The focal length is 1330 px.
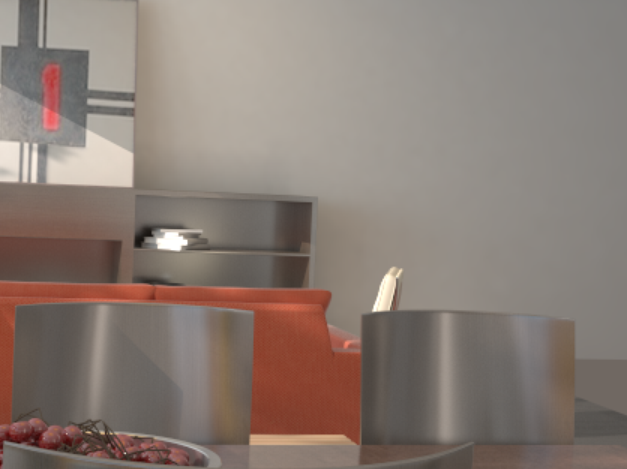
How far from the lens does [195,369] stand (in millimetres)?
2733

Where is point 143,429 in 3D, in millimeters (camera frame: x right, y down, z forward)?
(-348, 397, 2722)

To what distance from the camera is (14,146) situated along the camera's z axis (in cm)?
890

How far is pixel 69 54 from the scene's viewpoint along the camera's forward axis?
9.08m

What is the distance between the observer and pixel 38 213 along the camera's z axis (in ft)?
28.3

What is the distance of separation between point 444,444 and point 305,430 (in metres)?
2.03

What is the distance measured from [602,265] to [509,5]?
2133 millimetres

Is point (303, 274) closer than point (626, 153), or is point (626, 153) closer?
point (303, 274)

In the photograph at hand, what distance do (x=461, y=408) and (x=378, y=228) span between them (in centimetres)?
700

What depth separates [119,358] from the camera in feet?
8.95

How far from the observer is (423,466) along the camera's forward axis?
1.28 metres

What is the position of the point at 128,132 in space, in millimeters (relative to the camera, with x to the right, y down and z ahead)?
(-1275, -702, 9103)

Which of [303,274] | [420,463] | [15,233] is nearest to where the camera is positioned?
[420,463]

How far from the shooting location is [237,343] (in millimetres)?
2700

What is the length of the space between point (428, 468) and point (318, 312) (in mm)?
3488

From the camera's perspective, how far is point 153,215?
30.6 feet

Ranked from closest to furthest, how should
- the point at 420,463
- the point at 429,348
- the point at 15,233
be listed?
the point at 420,463, the point at 429,348, the point at 15,233

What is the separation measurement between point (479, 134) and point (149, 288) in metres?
5.73

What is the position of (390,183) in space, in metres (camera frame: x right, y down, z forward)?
(0.57, -0.38, 9.90)

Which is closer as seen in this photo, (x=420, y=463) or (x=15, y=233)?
(x=420, y=463)

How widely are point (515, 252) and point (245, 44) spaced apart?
2.59 metres

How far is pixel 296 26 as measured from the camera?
9.67 m

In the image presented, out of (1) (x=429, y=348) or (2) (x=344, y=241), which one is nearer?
(1) (x=429, y=348)
